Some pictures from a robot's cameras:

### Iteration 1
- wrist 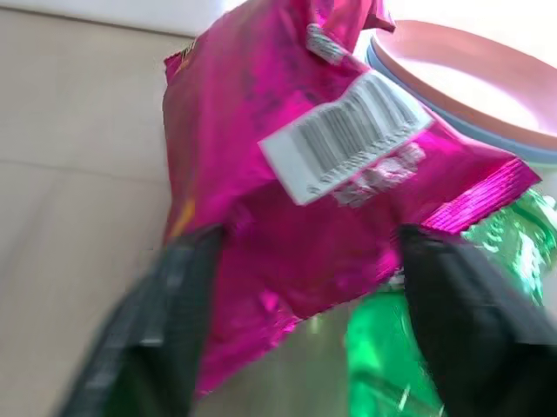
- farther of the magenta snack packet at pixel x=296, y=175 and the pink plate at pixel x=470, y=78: the pink plate

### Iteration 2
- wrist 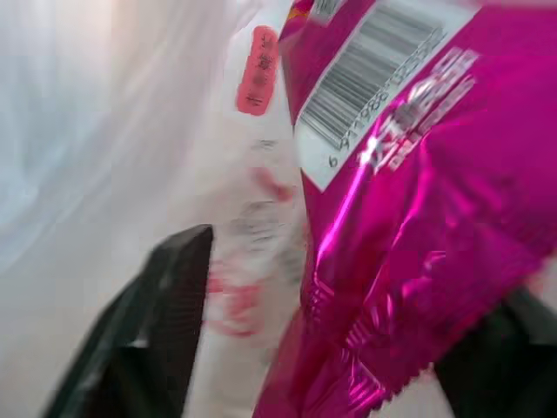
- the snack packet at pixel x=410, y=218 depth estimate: 6 centimetres

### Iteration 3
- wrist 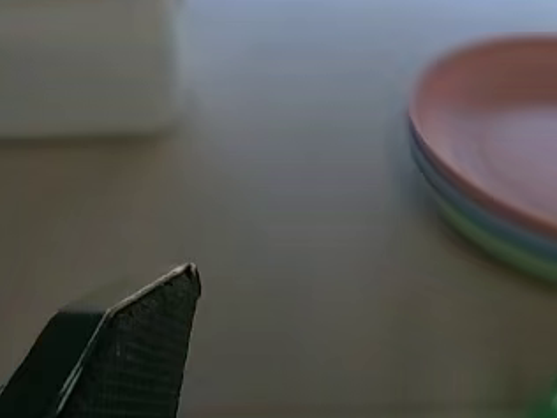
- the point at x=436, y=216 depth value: 33 centimetres
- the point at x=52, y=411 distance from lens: 7 centimetres
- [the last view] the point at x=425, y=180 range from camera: 34 centimetres
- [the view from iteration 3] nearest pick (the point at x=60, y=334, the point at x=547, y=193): the point at x=60, y=334
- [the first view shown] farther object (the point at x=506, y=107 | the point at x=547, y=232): the point at x=506, y=107
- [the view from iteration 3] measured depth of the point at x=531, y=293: 29 centimetres
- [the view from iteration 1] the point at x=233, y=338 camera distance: 11 centimetres
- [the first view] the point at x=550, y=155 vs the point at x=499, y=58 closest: the point at x=550, y=155
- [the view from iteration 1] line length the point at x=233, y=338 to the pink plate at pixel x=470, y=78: 34 centimetres
